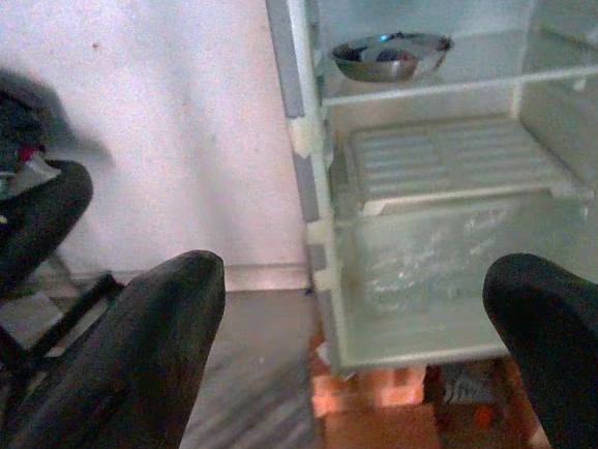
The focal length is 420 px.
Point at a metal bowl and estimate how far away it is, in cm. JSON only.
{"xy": [383, 56], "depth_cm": 50.0}
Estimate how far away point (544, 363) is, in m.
0.080
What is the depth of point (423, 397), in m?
0.791
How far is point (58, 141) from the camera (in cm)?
92.1
